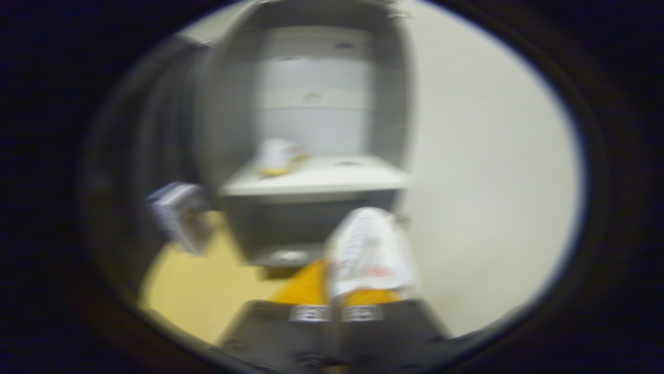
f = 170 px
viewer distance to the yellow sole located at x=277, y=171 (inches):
11.2
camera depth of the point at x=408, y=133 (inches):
11.8
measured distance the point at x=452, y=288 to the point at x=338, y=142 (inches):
20.4
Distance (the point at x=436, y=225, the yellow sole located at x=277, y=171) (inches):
11.6
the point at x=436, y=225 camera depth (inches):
9.6
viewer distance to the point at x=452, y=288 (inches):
7.4
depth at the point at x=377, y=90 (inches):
15.0
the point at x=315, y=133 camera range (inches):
18.9
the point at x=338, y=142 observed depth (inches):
19.9
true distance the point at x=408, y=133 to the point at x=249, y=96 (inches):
15.2
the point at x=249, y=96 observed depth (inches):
12.4
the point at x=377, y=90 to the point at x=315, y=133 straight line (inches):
9.5
